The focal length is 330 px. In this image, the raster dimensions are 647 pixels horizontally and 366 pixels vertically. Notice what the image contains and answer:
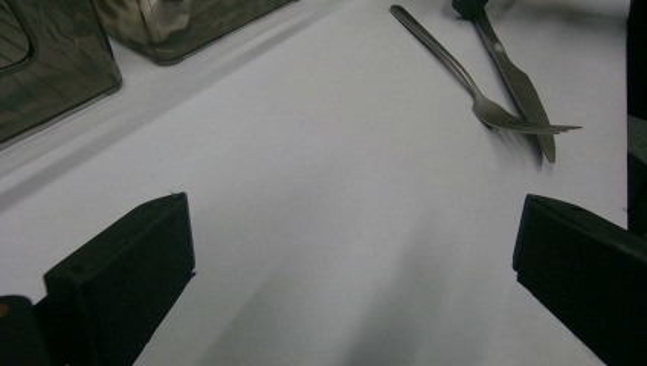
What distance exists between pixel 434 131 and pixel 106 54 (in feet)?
0.60

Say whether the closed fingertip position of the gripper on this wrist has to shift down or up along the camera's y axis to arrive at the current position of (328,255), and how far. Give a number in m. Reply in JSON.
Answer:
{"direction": "down", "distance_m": 0.023}

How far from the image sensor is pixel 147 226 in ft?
0.22

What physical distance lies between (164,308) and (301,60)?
0.616 feet

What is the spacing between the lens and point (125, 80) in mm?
189

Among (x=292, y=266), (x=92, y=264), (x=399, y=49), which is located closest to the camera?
(x=92, y=264)

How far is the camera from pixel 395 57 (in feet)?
0.80

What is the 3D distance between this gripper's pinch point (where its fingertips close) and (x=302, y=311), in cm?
4.6

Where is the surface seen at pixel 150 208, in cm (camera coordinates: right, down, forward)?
(-4.0, 0.6, 7.6)

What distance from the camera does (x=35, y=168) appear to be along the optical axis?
14.6 centimetres

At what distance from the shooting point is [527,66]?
26.1 centimetres

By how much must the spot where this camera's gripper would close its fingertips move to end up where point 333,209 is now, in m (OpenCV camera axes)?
(-0.005, 0.005, 0.040)

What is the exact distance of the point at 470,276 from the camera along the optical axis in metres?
0.14

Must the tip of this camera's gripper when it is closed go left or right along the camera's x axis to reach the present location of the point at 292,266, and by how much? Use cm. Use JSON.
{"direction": "left", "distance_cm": 2.2}

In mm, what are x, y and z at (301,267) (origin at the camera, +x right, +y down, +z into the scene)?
(-9, 34, 134)

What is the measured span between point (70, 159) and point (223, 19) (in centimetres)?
12.8

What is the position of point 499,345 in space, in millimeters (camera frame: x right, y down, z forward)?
(67, 62, 125)

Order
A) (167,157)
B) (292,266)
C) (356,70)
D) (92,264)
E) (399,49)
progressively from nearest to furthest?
(92,264)
(292,266)
(167,157)
(356,70)
(399,49)

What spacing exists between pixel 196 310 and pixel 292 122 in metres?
0.11

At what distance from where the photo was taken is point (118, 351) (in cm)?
6.1

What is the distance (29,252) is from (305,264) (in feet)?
0.34

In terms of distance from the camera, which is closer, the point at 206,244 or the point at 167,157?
the point at 206,244

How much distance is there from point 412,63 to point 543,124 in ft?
0.31

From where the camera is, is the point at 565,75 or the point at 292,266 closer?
the point at 292,266

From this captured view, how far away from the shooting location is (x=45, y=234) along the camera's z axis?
0.421ft

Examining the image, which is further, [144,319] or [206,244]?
[206,244]

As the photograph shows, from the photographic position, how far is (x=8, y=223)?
0.13m
